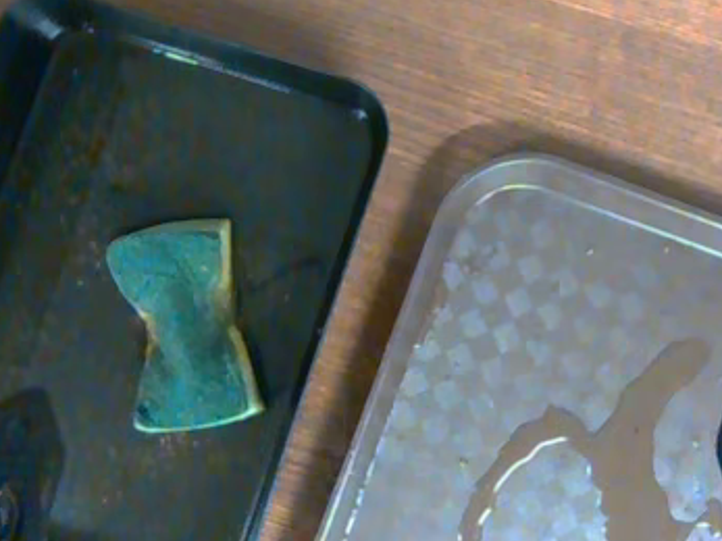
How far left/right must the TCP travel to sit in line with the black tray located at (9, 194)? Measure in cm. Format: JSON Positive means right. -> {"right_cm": -19.6}
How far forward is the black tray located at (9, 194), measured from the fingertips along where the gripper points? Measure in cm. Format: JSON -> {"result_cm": 23.2}
